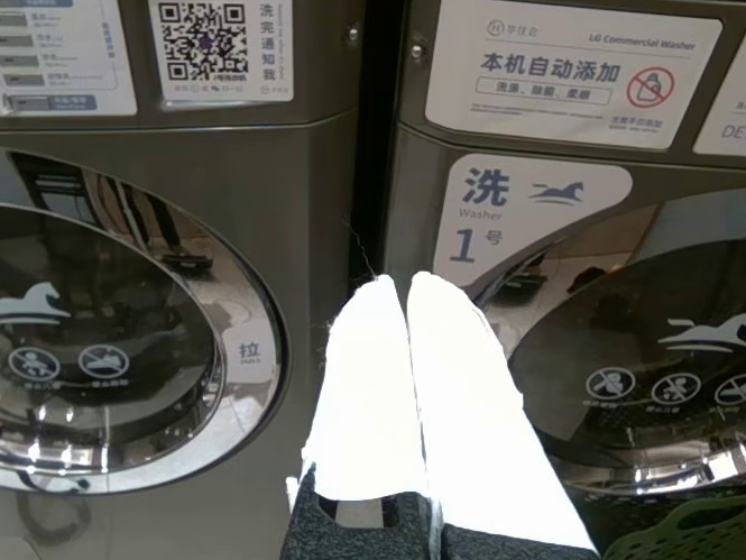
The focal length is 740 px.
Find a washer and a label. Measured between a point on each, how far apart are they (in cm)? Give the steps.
Washer: pixel (9, 246), depth ~ 68.3 cm
Label: pixel (578, 75), depth ~ 52.8 cm
Gap in the image plane ~ 49.3 cm
Depth gap = 68.3 - 52.8 = 15.5 cm
Straight-line distance = sqrt(gap in the image plane**2 + depth gap**2) = sqrt(49.3**2 + 15.5**2) = 51.7 cm
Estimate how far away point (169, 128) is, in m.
0.58
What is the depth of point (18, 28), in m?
0.51
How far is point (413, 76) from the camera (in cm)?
56.3
